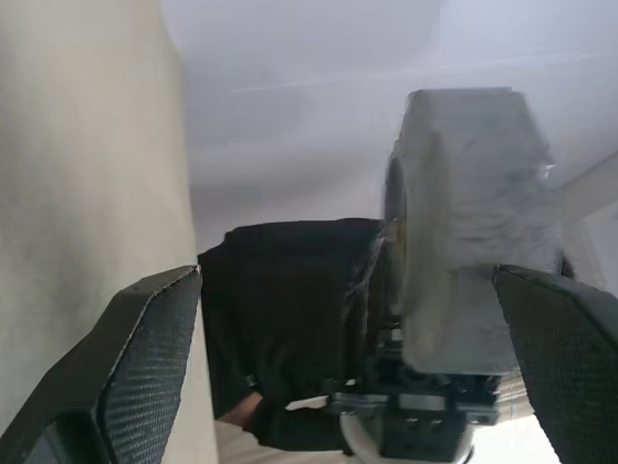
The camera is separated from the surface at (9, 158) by 5.3 inches.
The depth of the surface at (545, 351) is 3.3 inches.
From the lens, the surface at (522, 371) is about 3.6 inches away.
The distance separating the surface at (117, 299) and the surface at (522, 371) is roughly 3.2 inches.
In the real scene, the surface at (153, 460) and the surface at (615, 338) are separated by 3.0 inches, point to point.
